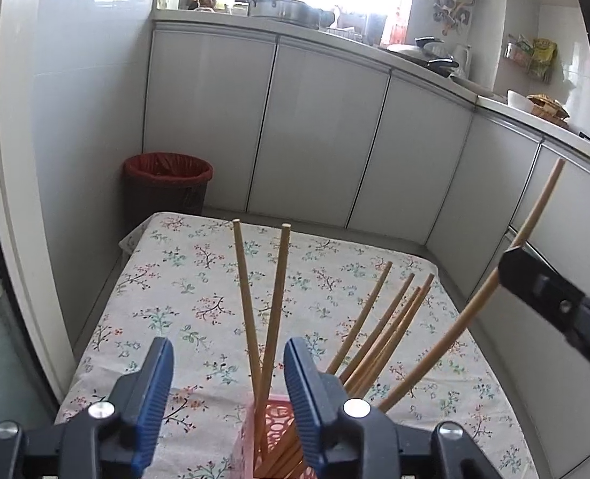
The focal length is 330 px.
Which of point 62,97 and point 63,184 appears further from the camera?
point 63,184

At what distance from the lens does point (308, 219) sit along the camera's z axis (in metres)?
1.254

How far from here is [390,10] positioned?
1.370 metres

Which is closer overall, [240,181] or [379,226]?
[240,181]

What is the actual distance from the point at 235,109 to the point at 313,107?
25.5cm

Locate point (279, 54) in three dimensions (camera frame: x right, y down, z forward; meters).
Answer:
(-0.023, -0.588, 0.931)

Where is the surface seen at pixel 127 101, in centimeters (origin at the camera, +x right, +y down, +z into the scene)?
(-44.3, -39.8, 77.2)

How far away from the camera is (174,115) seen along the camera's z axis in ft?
3.207

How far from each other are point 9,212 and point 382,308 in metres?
0.516

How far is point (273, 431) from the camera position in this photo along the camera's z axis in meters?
0.246

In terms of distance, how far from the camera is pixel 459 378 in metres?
0.427

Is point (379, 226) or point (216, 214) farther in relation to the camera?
point (379, 226)

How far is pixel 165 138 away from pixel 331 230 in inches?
27.66

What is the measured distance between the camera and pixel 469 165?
1.149m

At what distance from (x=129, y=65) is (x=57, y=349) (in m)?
0.755

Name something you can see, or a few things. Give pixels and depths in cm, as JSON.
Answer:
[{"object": "floral cloth", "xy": [189, 271], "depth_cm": 46.8}, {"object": "pink holder", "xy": [278, 463], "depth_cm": 21.6}]

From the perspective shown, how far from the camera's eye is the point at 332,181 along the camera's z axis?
1186mm

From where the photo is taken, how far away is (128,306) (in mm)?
373
